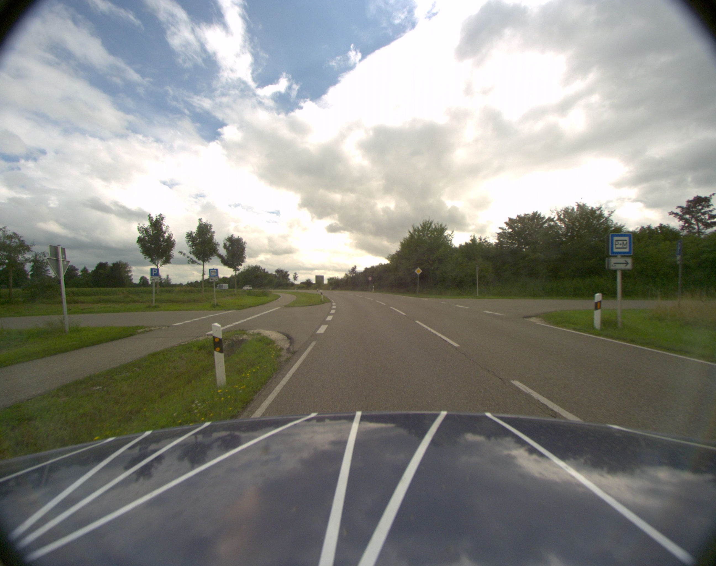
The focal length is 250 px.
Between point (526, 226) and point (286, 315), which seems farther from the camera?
point (526, 226)

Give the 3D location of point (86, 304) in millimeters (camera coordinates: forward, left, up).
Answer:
(18776, 20375, -1429)

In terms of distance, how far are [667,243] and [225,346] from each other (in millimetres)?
29997

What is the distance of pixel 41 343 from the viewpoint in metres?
8.04

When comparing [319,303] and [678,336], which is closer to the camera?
[678,336]

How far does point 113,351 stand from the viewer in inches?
292

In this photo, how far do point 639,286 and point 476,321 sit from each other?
60.6 feet

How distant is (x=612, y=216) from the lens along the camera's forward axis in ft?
67.1

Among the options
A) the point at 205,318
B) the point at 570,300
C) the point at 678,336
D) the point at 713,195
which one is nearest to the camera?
the point at 678,336

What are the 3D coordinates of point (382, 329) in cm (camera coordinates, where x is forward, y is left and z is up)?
(896, -83, -155)

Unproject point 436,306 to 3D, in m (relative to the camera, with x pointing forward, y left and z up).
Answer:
(15.74, -4.80, -1.27)

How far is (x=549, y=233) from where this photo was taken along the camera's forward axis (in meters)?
23.7

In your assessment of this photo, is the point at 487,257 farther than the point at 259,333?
Yes

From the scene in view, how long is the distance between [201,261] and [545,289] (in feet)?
98.4

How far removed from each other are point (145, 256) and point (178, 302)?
563cm

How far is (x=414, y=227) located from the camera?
34.0 metres

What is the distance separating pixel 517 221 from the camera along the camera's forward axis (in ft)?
87.4

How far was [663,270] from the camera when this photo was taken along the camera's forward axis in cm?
1819

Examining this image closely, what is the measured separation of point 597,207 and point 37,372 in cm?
3169

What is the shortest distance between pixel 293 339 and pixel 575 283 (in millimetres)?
23074

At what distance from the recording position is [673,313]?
8067mm

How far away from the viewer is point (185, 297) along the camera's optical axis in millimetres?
22593

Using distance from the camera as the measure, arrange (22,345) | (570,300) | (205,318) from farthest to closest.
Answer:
1. (570,300)
2. (205,318)
3. (22,345)
